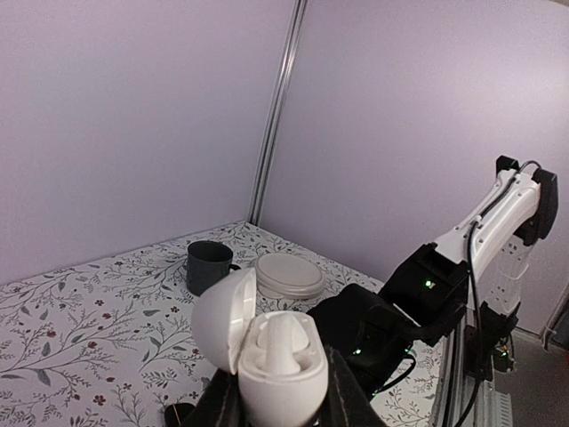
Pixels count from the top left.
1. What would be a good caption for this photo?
A white object with a raised lid in front of a robot arm, a dark mug and a round white item on a leafy-patterned table.
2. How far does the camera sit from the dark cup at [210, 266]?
54.2 cm
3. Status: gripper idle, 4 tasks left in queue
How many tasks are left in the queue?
4 tasks
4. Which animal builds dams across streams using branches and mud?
The beaver
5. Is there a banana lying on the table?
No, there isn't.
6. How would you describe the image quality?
The photo is somewhat grainy and dull, with a slight purple tint on the pale walls.
